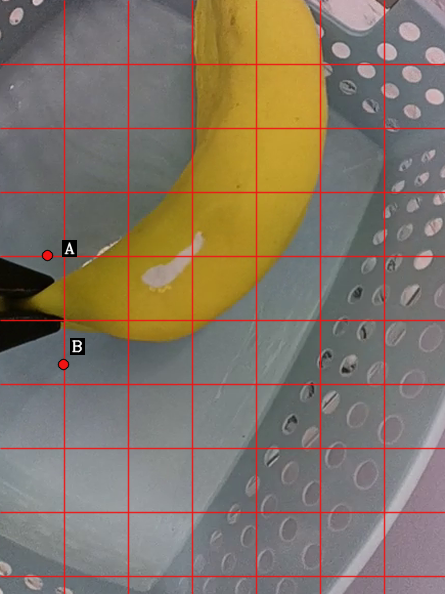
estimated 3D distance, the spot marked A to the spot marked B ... 4.5cm
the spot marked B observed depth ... 13.3cm
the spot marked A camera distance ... 13.3cm
